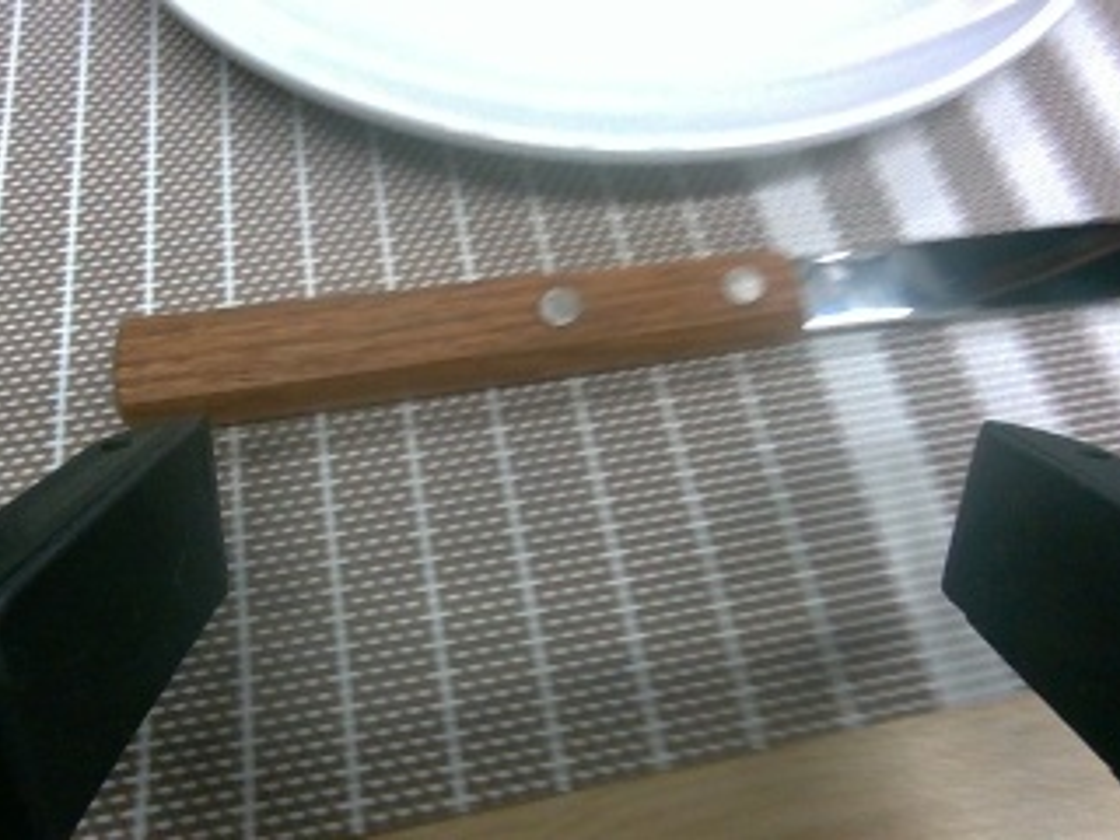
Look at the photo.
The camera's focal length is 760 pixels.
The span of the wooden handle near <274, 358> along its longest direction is 10 centimeters.
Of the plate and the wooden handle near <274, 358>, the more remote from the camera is the plate.
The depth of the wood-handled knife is 11 centimeters.
